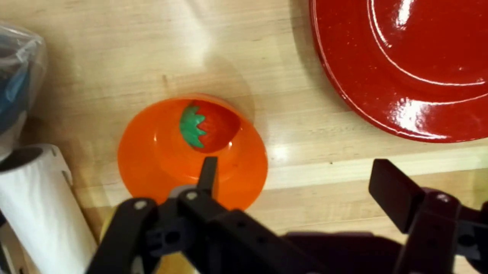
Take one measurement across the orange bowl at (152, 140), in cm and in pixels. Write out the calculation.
True size ≈ 12.0 cm
Edge pixels: (119, 142), (267, 156)
Apparent size = √((267 - 119)² + (156 - 142)²) = 149 px
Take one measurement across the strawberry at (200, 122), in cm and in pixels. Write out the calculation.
True size ≈ 5.0 cm
Edge pixels: (182, 112), (231, 140)
Apparent size = √((231 - 182)² + (140 - 112)²) = 56 px
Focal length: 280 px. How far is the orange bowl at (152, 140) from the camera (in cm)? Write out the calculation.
Depth = focal length · true size / apparent size = 280 · 12.0 / 149 = 22.6 cm
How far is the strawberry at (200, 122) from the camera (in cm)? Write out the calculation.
Depth = focal length · true size / apparent size = 280 · 5.0 / 56 = 25.0 cm
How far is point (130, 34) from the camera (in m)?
0.223
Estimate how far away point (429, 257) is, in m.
0.075
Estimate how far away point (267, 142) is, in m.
0.267
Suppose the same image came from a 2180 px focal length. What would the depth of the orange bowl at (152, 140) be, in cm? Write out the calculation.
Depth = focal length · true size / apparent size = 2180 · 12.0 / 149 = 175.6 cm
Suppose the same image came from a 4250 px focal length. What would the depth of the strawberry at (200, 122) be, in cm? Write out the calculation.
Depth = focal length · true size / apparent size = 4250 · 5.0 / 56 = 379.5 cm
